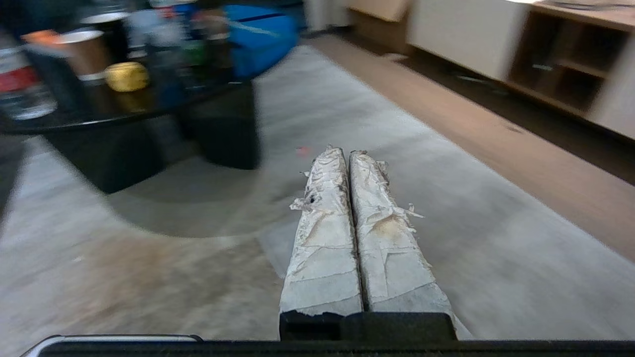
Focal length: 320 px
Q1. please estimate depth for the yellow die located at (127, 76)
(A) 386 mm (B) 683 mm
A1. B

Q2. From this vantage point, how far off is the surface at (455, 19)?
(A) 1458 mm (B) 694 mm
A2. A

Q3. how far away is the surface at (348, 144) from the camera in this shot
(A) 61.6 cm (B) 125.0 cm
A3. B

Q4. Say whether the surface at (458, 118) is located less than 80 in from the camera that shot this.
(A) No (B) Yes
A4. B

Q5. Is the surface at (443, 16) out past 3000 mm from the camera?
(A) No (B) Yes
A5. A

